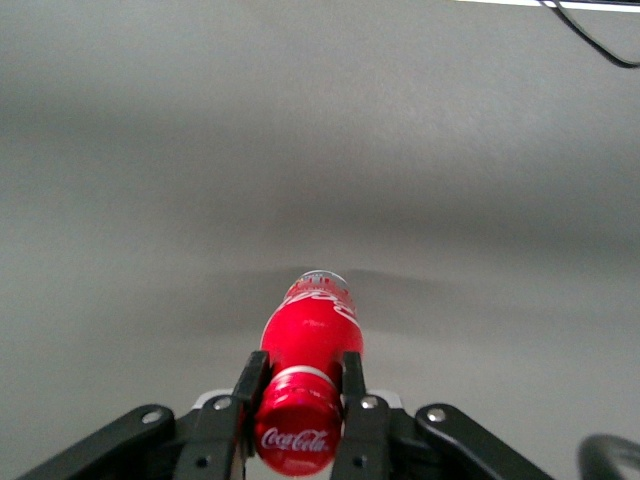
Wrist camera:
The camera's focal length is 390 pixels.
The distance of the spot at pixel (2, 214) from the coke bottle located at (310, 345) is about 13 inches.
Judging by eye, the coke bottle located at (310, 345) is 6 inches from the camera.
The camera sees the spot at pixel (63, 230) at a depth of 13 inches.
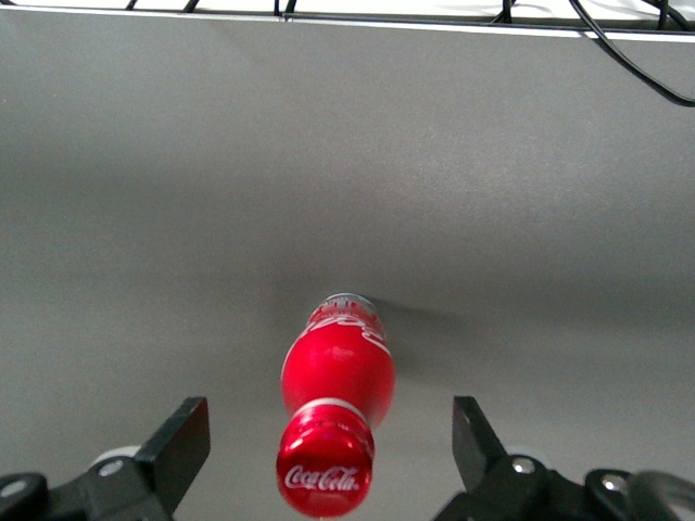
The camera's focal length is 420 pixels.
The distance of the spot at pixel (433, 99) from the spot at pixel (37, 373) is about 13 inches.
Judging by eye, the spot at pixel (481, 450) is 4 inches from the camera.
The camera sees the upright coke bottle located at (336, 418) at a depth of 5 inches.
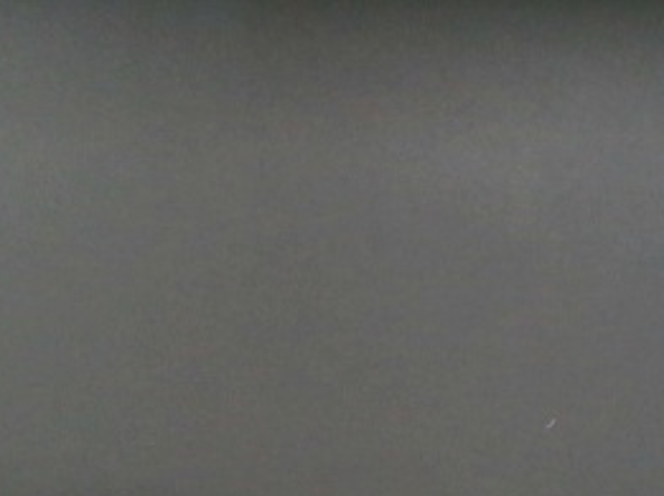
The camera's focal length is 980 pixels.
The distance of the spot at pixel (159, 487) from the spot at pixel (75, 451) is about 2 inches.
Judging by eye, the spot at pixel (451, 443) is 23 inches from the camera.
The camera sees the spot at pixel (235, 370) at a depth of 23 inches.
